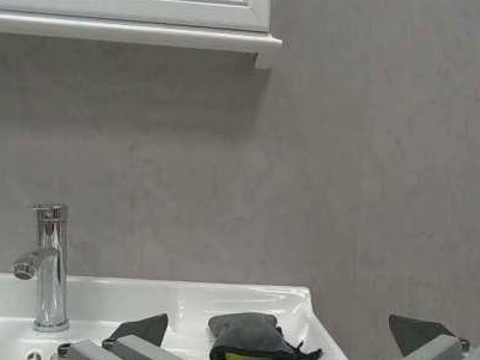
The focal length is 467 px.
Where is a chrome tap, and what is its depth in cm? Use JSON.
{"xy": [49, 267], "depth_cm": 66.9}
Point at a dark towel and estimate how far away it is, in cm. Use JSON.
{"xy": [250, 336], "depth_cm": 58.8}
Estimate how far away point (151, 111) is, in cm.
74.9
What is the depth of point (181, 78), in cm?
75.0
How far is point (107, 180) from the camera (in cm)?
75.0
